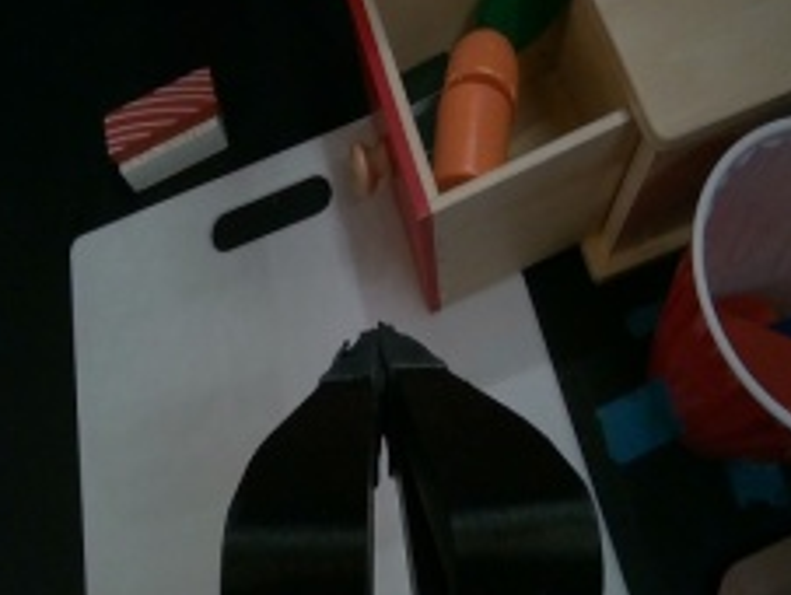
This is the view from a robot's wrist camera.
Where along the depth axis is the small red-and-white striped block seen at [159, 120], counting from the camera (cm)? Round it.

I'd estimate 36 cm.

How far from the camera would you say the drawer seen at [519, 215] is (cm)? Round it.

I'd say 27 cm.

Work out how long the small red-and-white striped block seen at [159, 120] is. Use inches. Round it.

3 in or so.

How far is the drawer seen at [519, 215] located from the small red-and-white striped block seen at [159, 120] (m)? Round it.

Straight line: 0.23 m.

